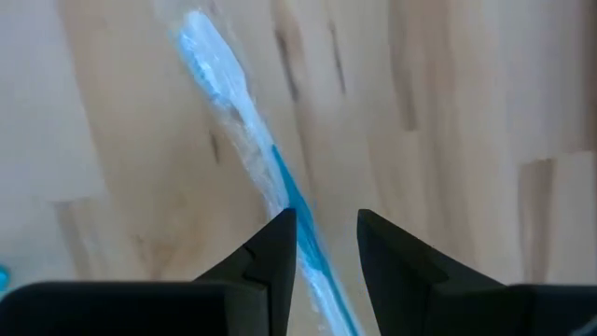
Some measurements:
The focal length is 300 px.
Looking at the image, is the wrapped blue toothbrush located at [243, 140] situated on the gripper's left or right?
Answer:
Left.
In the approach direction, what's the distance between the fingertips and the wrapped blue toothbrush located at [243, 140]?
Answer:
Roughly 2.6 cm.
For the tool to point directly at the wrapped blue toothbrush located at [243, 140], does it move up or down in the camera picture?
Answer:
Up.
